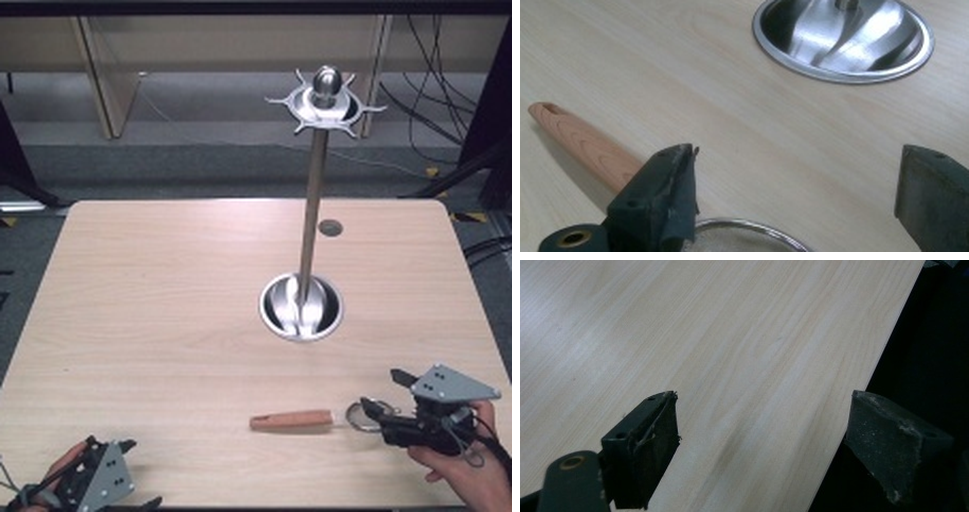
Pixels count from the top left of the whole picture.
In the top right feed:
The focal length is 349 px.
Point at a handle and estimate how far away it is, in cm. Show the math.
Position in the image: (586, 144)
Opposite edges: (570, 154), (593, 127)
Span in the image = √((593 − 570)² + (154 − 127)²) = 35 px
Actual span ≈ 1.8 cm
Depth = focal length × actual span ÷ span in the image = 349 × 1.8 ÷ 35 = 17.9 cm
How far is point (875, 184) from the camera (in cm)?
18.9
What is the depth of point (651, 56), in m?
0.259
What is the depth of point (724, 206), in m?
0.180
